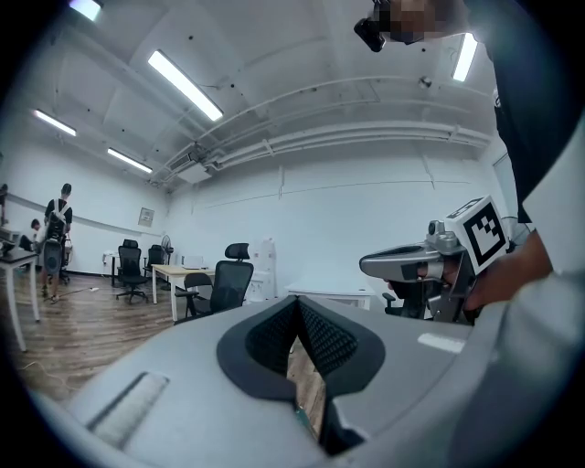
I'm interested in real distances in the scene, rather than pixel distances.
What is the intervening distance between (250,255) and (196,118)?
266.3 cm

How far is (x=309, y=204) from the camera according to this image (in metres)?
2.084

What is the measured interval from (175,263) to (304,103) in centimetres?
472.0

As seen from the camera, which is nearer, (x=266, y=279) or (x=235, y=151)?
(x=266, y=279)

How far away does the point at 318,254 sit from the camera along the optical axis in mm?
1905

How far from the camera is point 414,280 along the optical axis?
0.126 metres

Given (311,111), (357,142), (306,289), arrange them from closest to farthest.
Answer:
(306,289)
(311,111)
(357,142)

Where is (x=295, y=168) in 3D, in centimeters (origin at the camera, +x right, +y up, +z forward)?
(3.3, 110.7, 229.5)

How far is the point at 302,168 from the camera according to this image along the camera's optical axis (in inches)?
88.78

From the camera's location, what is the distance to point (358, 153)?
1978 millimetres

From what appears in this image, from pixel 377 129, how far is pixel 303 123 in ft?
4.682

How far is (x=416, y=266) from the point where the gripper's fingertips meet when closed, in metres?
0.133

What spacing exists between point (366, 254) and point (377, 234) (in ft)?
1.046

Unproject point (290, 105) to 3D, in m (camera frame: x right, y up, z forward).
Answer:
(-0.063, 2.204, 1.909)

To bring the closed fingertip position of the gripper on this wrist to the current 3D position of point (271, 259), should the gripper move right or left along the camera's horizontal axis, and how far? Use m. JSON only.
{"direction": "left", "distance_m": 0.345}

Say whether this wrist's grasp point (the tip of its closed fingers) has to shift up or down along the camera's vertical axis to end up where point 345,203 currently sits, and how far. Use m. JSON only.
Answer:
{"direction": "up", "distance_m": 0.463}

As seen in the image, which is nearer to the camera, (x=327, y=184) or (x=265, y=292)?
(x=265, y=292)

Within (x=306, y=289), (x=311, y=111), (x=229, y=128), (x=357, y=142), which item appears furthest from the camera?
(x=229, y=128)

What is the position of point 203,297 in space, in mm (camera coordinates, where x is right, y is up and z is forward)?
(-1962, -1436, 2513)

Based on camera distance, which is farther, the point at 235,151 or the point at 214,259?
the point at 214,259

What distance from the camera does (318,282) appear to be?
162.4cm

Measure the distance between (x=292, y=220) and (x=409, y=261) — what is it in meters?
2.014

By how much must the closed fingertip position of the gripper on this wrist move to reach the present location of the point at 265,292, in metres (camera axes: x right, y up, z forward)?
(-0.395, -0.778, 1.669)

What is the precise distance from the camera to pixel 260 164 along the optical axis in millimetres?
2590

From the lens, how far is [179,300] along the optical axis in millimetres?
2215

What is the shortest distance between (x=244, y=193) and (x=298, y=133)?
1.477 meters

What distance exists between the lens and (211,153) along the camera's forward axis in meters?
2.318
